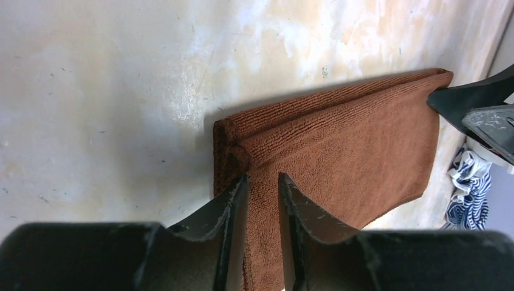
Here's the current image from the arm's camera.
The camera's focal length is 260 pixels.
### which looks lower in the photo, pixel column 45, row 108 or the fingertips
the fingertips

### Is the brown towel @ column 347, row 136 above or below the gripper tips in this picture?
above

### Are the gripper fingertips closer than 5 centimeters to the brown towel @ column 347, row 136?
no

